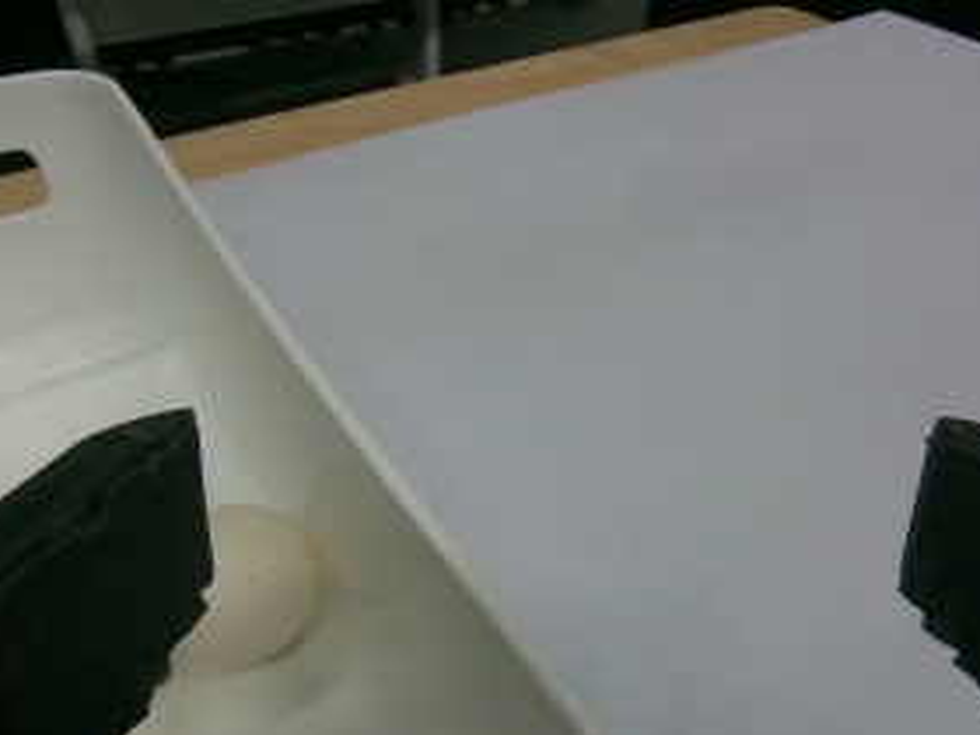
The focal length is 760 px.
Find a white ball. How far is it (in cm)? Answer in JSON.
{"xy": [257, 582], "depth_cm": 18.6}
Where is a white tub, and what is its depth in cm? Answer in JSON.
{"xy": [323, 456], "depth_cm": 15.7}
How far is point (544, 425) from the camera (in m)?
0.271
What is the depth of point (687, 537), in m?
0.240
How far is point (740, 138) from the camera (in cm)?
43.9
